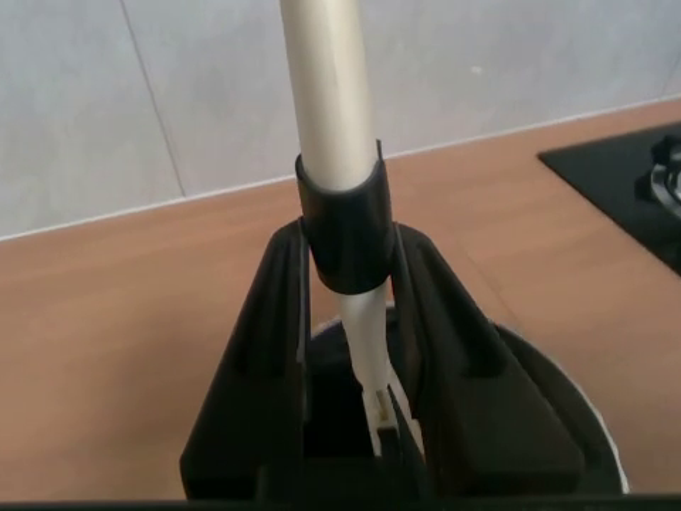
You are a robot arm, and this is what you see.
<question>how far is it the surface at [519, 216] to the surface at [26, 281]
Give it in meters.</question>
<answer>approximately 0.606 m</answer>
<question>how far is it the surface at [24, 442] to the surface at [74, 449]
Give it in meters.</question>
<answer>approximately 0.046 m</answer>
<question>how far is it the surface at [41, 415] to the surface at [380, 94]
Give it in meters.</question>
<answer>approximately 0.551 m</answer>
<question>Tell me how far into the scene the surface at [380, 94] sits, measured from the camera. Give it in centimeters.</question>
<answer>approximately 64.5 cm</answer>
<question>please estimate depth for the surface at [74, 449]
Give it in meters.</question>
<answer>approximately 0.359 m</answer>
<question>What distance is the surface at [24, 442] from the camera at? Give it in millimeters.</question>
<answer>approximately 363 mm</answer>
